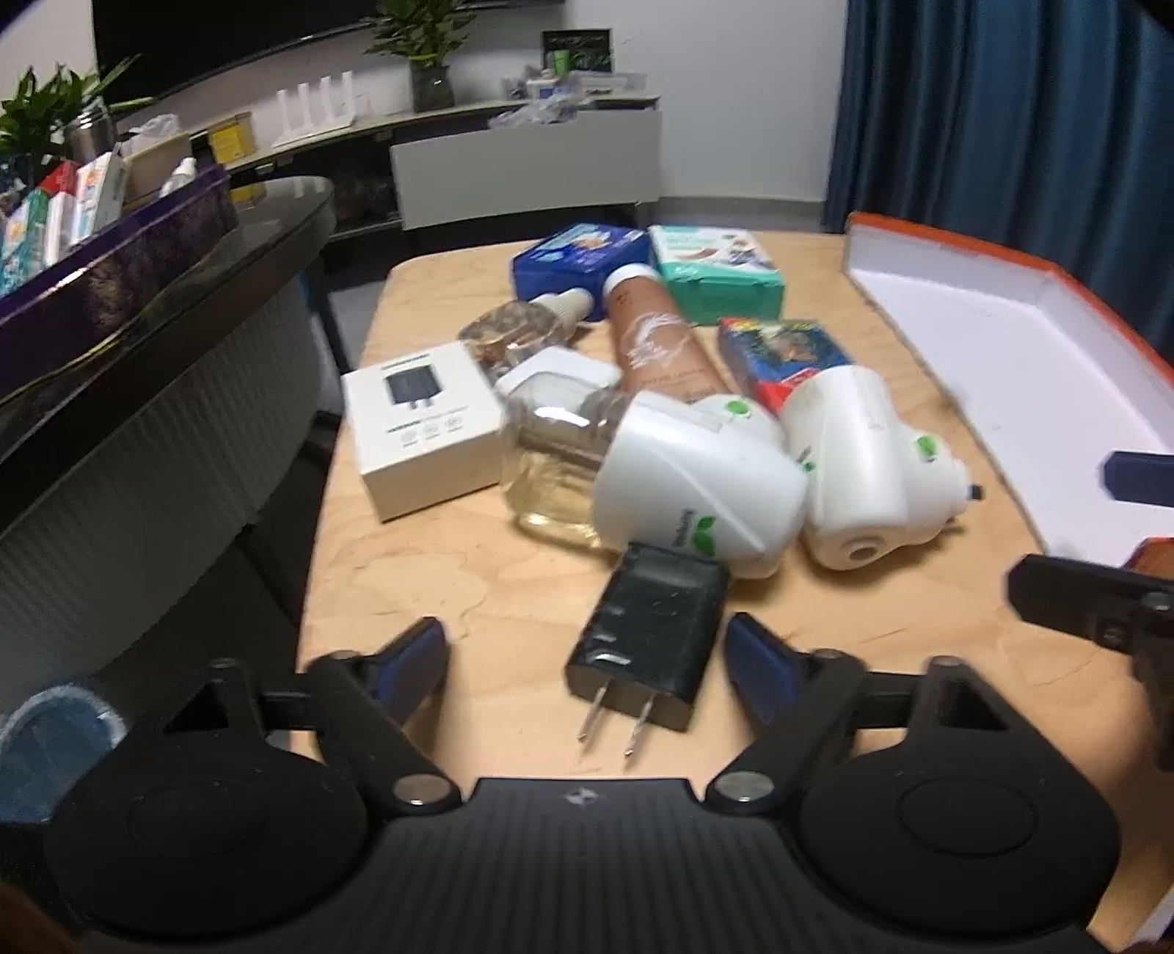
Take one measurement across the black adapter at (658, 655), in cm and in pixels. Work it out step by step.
Real size ≈ 2.9 cm
Edges: (583, 632), (704, 670)
Size in the image = √((704 − 583)² + (670 − 632)²) = 127 px
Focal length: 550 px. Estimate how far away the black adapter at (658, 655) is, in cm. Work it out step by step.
Distance from the camera = focal length × real size ÷ size in the image = 550 × 2.9 ÷ 127 = 12.6 cm
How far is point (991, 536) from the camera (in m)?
0.151
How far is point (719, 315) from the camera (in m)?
0.265
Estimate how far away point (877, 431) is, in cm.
12.8
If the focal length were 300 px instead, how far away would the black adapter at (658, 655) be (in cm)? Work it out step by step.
Distance from the camera = focal length × real size ÷ size in the image = 300 × 2.9 ÷ 127 = 6.9 cm
